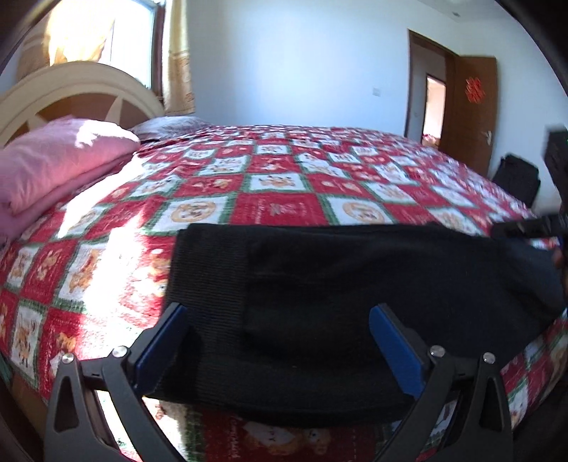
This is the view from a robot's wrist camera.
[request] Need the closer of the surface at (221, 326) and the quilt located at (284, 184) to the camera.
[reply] The surface at (221, 326).
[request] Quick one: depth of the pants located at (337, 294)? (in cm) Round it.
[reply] Approx. 13 centimeters.
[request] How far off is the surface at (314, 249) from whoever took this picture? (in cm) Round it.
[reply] Approx. 15 centimeters.
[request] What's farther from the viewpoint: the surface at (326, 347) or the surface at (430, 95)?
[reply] The surface at (430, 95).
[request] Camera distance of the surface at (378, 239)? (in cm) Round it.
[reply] Approx. 17 centimeters.
